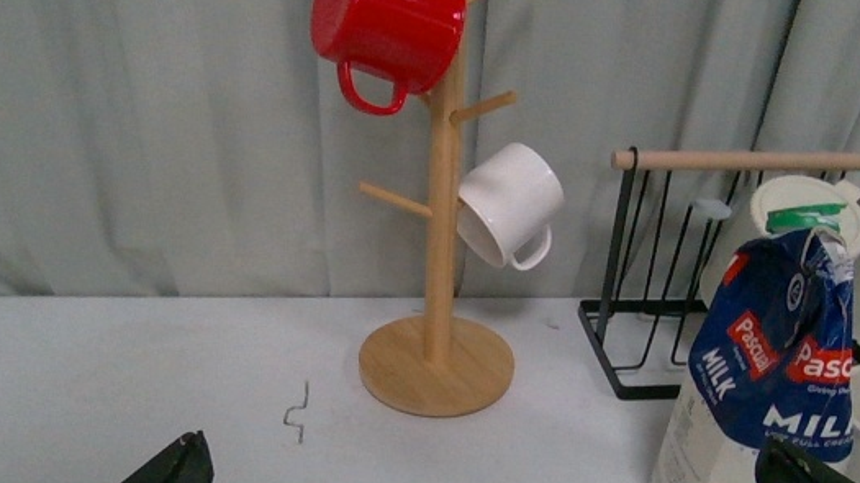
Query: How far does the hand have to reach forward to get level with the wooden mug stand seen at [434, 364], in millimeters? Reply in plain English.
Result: In the gripper's forward direction, the gap from the tips to the wooden mug stand seen at [434, 364] measures 351mm.
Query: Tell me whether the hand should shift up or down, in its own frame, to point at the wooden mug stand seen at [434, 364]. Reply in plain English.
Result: In the gripper frame, the vertical direction toward the wooden mug stand seen at [434, 364] is down.
